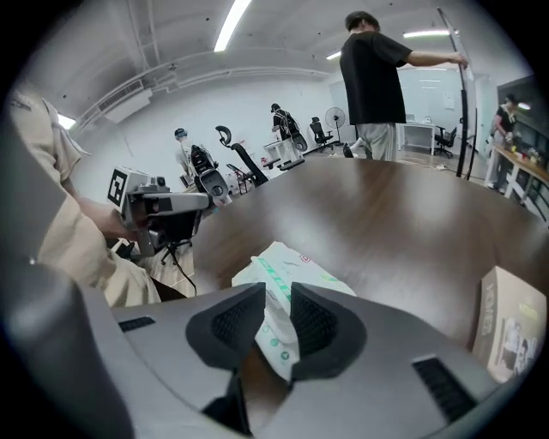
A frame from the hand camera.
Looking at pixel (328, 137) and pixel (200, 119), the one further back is pixel (328, 137).
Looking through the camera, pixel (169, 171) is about 2.22 m away.
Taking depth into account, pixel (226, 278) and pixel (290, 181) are 0.46 m apart.
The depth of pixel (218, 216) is 0.51 m.
